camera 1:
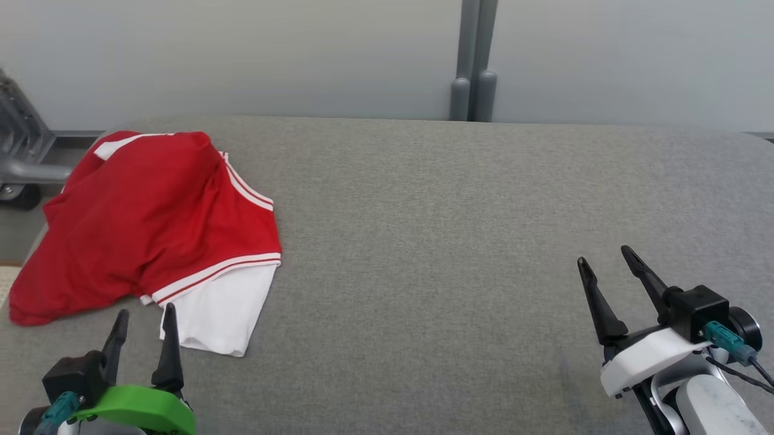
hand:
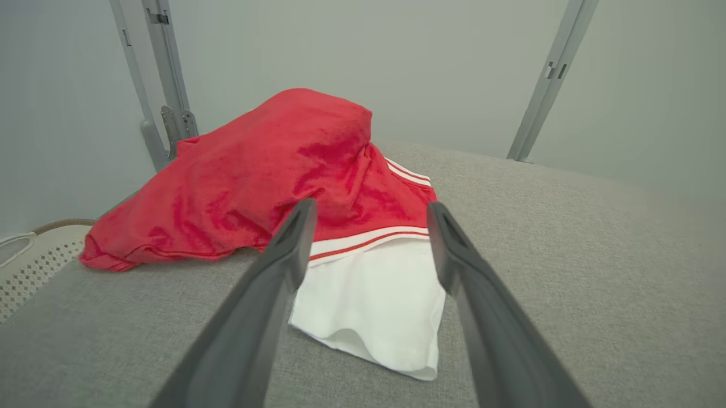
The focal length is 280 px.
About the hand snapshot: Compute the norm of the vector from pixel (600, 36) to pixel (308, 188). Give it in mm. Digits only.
766
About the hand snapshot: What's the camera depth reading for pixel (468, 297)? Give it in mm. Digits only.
70
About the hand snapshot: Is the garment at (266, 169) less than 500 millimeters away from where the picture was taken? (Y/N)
Y
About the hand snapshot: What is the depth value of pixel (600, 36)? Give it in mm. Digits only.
593
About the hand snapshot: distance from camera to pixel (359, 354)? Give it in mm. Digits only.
180
